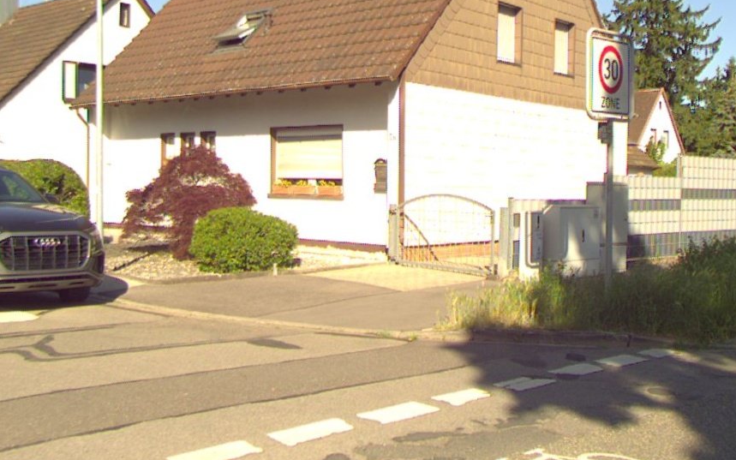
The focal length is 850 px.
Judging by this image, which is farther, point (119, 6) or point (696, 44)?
point (696, 44)

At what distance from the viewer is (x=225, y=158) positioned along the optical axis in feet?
60.0

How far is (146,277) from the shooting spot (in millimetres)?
11947

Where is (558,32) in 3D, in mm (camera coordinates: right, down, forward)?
(4109, -4121, 18321)

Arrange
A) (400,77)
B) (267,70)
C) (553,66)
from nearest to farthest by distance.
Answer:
(400,77)
(267,70)
(553,66)

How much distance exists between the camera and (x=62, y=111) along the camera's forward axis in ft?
85.1

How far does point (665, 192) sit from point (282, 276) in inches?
294

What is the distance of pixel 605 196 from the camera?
13.8 m

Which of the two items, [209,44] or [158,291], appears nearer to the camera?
[158,291]

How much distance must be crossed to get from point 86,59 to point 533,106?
15549 mm

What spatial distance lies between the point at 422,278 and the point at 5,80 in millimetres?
18163

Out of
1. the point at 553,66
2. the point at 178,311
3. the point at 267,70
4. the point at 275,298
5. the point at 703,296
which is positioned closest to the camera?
the point at 703,296

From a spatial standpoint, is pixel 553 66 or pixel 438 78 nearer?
pixel 438 78

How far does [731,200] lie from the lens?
17.3m

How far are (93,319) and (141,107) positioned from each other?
1202 centimetres

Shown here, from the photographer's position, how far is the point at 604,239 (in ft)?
45.3

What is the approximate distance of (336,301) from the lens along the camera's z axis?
10400mm

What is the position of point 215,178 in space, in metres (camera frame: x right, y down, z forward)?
(-2.94, -0.96, 16.35)

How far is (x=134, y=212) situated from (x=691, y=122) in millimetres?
62860

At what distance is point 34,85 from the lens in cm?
2533

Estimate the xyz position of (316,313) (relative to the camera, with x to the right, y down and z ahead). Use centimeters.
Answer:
(-58, 91, 977)

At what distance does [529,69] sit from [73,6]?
58.1 feet

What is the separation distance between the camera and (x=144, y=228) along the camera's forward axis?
50.1ft
